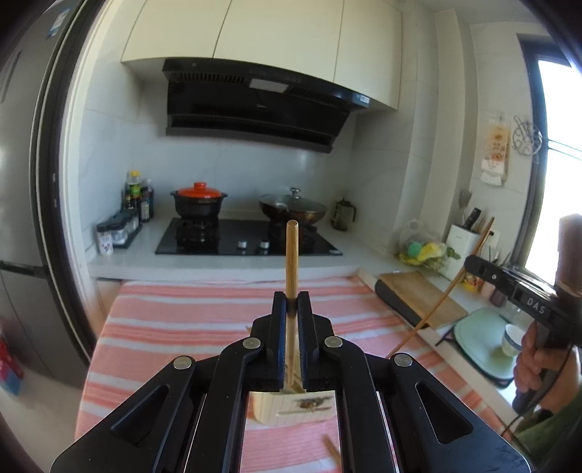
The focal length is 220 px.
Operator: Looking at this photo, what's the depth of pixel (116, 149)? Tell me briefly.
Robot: Close to 68.2 cm.
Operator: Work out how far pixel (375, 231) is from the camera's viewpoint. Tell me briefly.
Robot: 110.6 cm or so.
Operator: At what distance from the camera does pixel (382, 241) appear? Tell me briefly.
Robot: About 105.4 cm from the camera.
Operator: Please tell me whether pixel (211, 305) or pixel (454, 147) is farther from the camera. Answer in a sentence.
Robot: Pixel (454, 147) is farther.
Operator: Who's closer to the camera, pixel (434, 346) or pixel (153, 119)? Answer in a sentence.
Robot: I'd say pixel (434, 346).
